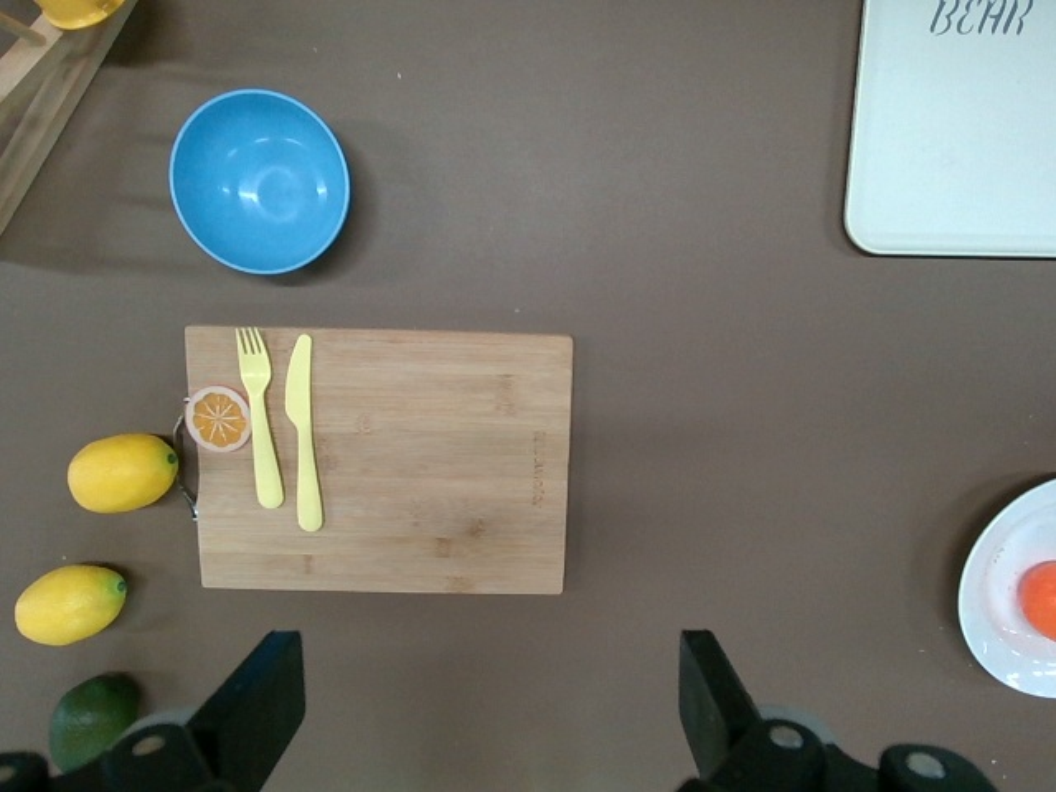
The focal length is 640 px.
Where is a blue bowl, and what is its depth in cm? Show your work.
Location: (258, 169)
Opposite edges: (260, 89), (260, 273)
Size in the image = 273 − 89 = 184 px
Physical size ≈ 13.6 cm
Depth = focal length × physical size ÷ size in the image = 640 × 13.6 ÷ 184 = 47.3 cm
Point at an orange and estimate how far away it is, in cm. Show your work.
Location: (218, 411)
Opposite edges: (217, 386), (217, 451)
Size in the image = 451 − 386 = 65 px
Physical size ≈ 5.6 cm
Depth = focal length × physical size ÷ size in the image = 640 × 5.6 ÷ 65 = 55.1 cm
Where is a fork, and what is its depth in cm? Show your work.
Location: (254, 363)
Opposite edges: (249, 327), (274, 507)
Size in the image = √((274 − 249)² + (507 − 327)²) = 182 px
Physical size ≈ 15.8 cm
Depth = focal length × physical size ÷ size in the image = 640 × 15.8 ÷ 182 = 55.6 cm
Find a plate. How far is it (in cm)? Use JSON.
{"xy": [1017, 540], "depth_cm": 59.4}
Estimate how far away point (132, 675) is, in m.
0.603
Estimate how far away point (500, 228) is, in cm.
54.4
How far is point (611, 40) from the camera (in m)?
0.522
